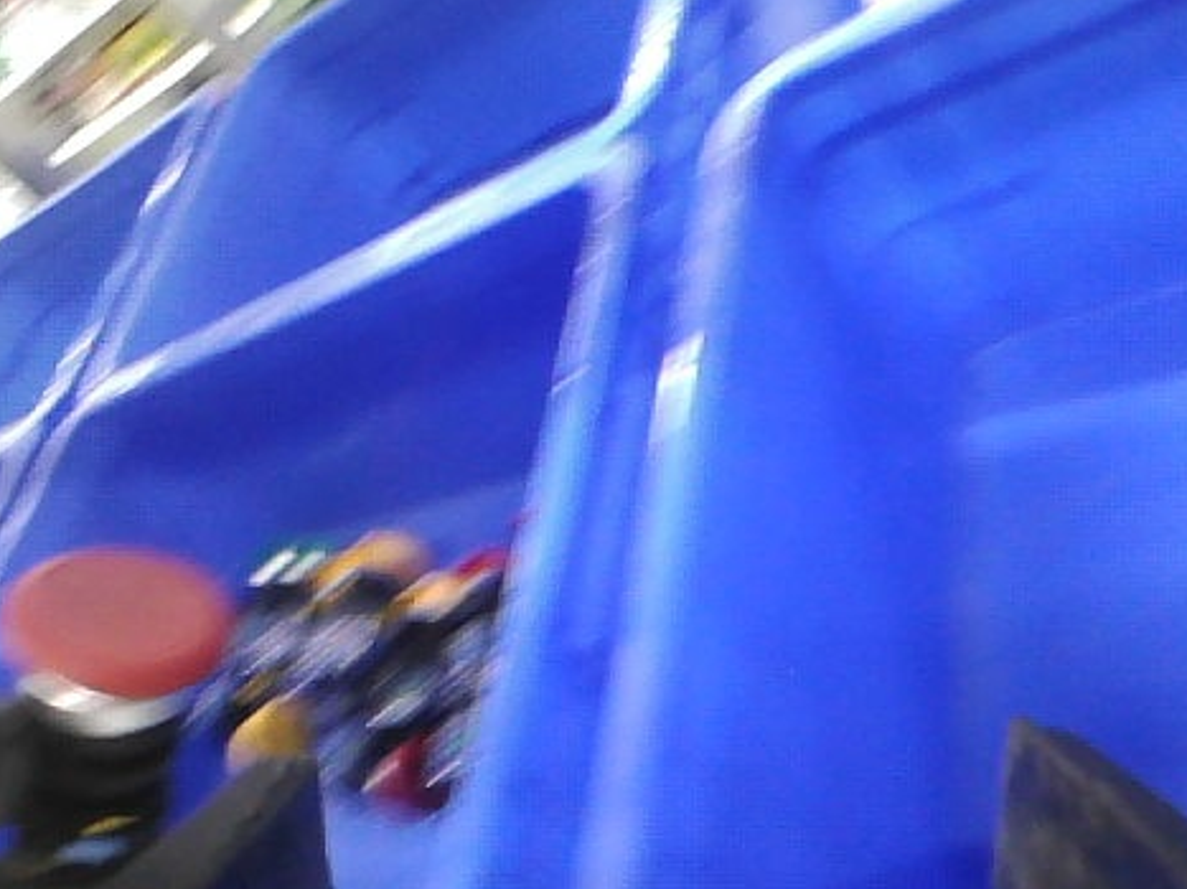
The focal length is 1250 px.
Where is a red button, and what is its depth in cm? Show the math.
Pixel: (130, 623)
Opposite edges: (11, 587), (221, 648)
Size in the image = sqrt((221 - 11)**2 + (648 - 587)**2) = 219 px
Real size ~ 3.8 cm
Depth = focal length * real size / size in the image = 1250 * 3.8 / 219 = 21.7 cm
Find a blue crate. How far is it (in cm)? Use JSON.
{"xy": [1058, 420], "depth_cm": 48.2}
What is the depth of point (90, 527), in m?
0.705
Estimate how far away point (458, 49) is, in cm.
84.2
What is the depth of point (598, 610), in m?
0.377
